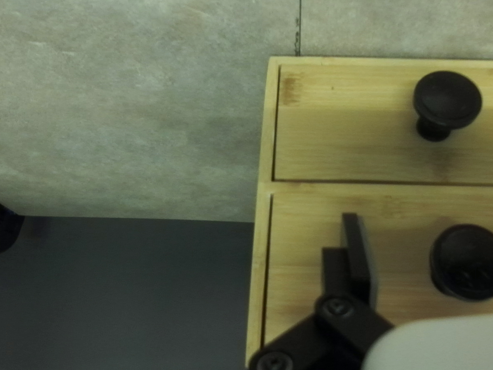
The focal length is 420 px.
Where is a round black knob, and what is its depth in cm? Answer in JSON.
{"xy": [446, 94], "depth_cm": 19.0}
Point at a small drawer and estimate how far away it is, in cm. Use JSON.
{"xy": [348, 140], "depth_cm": 20.7}
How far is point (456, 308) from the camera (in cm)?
17.0
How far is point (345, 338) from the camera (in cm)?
9.7
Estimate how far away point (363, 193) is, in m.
0.19
